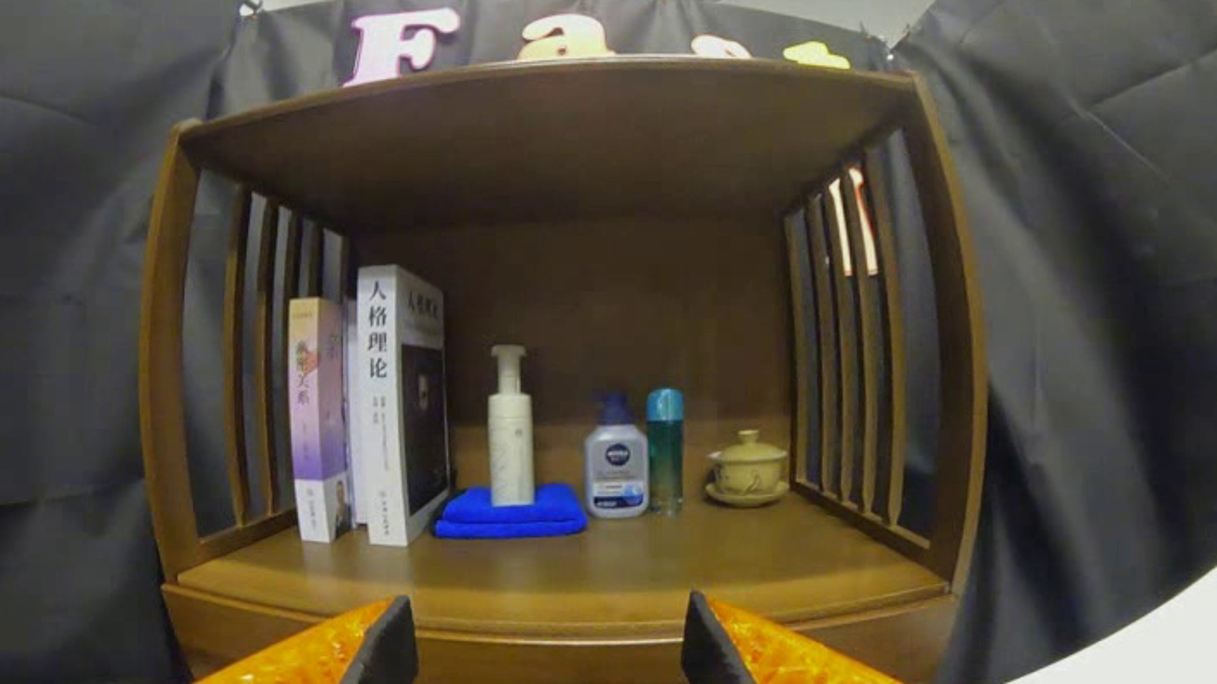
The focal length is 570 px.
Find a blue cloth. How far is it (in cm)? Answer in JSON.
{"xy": [471, 521], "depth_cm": 47.0}
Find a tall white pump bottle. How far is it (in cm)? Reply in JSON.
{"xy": [509, 405], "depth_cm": 53.7}
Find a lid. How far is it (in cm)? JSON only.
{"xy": [747, 452], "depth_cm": 53.7}
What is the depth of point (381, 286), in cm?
44.3
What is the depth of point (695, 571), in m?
0.373
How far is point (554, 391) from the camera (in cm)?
63.7
